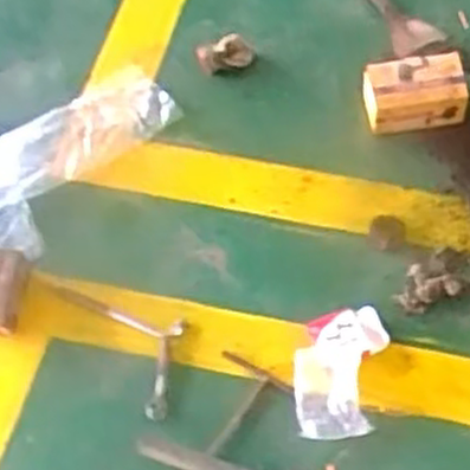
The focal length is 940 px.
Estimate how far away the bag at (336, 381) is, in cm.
152.3
